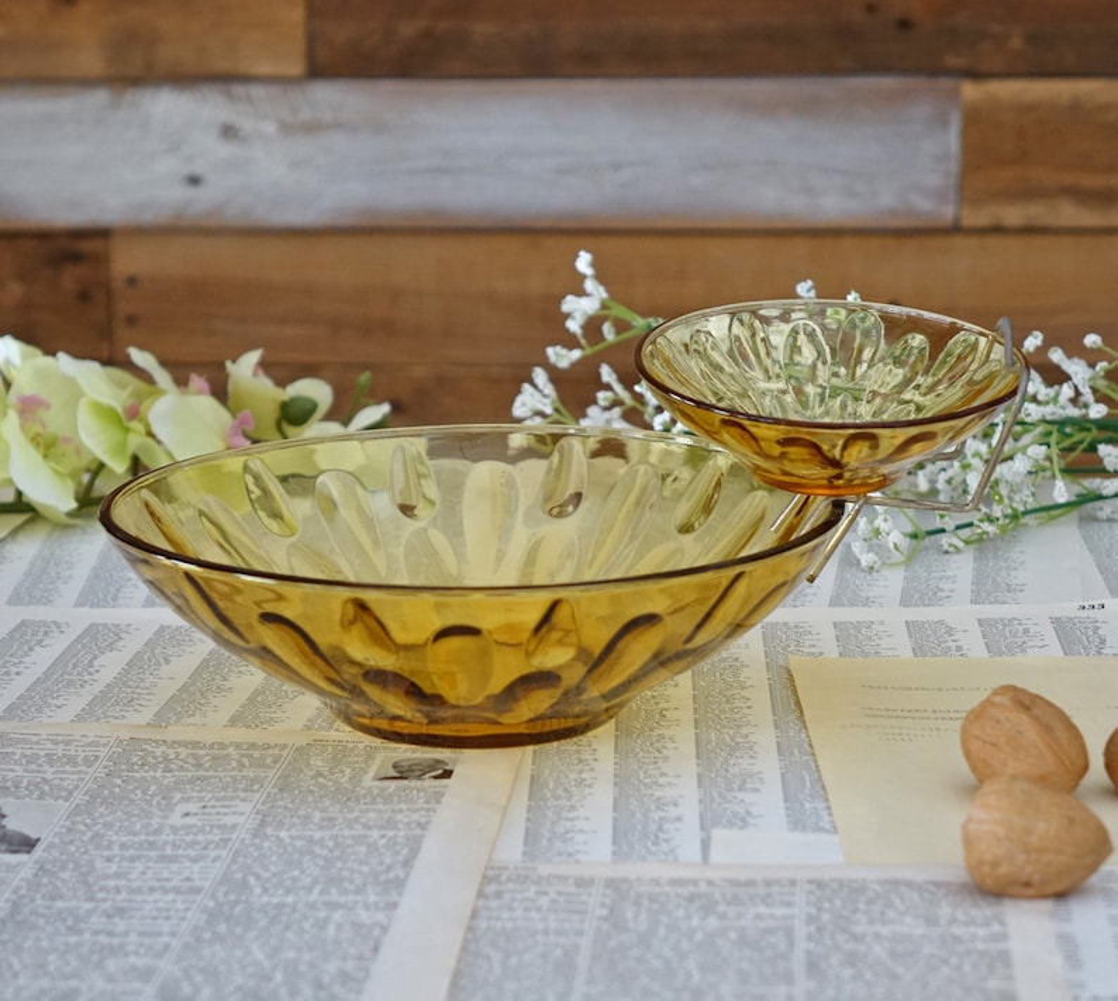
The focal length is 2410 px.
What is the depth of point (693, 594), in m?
0.79
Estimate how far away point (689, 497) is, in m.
0.93
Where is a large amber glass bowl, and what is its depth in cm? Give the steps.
Position in the image: (472, 566)
Edge pixels: (134, 566), (804, 572)
Apparent size = √((804 − 134)² + (572 − 566)²) = 670 px
True size ≈ 24.7 cm
Depth = focal length × true size ÷ apparent size = 2410 × 24.7 ÷ 670 = 88.8 cm
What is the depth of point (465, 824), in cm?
78.8
